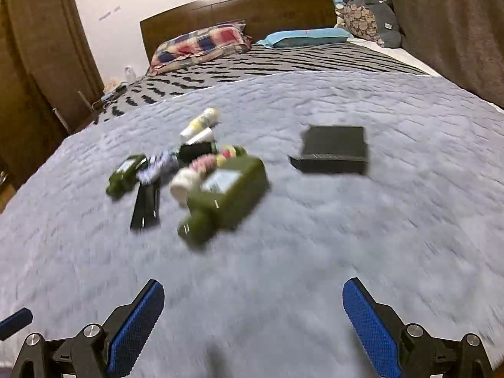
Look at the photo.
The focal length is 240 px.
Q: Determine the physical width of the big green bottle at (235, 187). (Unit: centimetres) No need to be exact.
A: about 5 centimetres
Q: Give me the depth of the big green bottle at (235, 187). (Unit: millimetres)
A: about 208 millimetres
